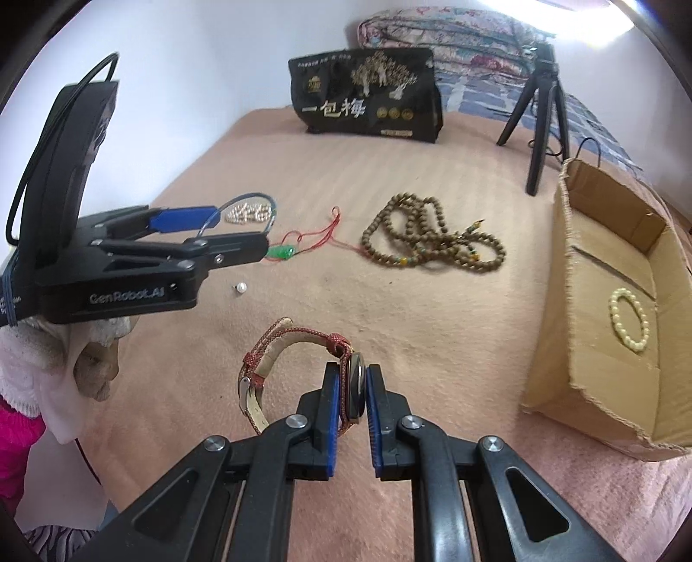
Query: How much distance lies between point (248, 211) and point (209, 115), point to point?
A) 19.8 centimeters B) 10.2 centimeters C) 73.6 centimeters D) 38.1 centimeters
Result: D)
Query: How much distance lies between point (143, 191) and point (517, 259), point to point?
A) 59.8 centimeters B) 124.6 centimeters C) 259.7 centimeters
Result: A)
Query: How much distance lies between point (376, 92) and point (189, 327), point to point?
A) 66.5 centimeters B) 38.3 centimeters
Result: B)
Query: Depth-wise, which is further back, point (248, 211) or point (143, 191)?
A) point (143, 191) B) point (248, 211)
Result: A)
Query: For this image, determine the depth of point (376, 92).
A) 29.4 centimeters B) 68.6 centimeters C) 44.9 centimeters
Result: A)
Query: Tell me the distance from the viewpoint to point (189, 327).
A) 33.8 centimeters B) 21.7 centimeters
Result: B)
